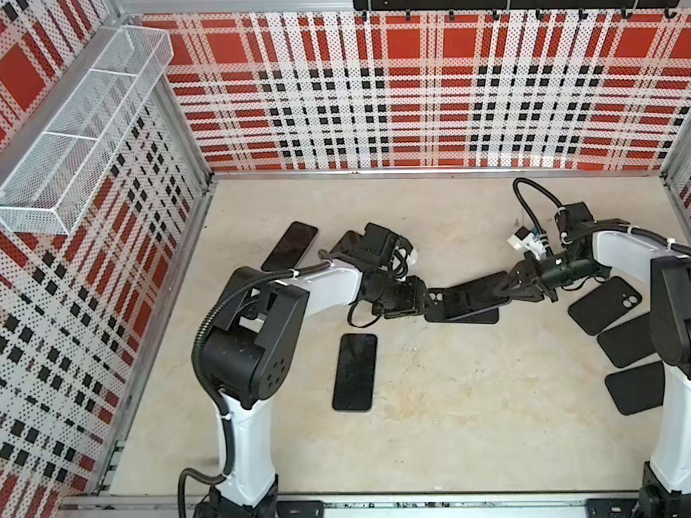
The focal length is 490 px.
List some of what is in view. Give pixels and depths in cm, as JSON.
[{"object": "black smartphone", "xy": [353, 391], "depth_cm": 88.3}, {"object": "white wire mesh shelf", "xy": [48, 192], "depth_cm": 69.2}, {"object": "black smartphone", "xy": [298, 237], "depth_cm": 111.7}]
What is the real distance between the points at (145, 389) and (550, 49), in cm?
102.7
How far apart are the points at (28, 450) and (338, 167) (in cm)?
82.3
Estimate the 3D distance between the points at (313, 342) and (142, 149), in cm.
53.4
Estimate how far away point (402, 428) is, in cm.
84.7
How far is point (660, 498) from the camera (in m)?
0.660
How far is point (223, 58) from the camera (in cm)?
102.3
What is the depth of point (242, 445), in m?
0.580
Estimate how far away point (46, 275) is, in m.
0.753
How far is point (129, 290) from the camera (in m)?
0.971
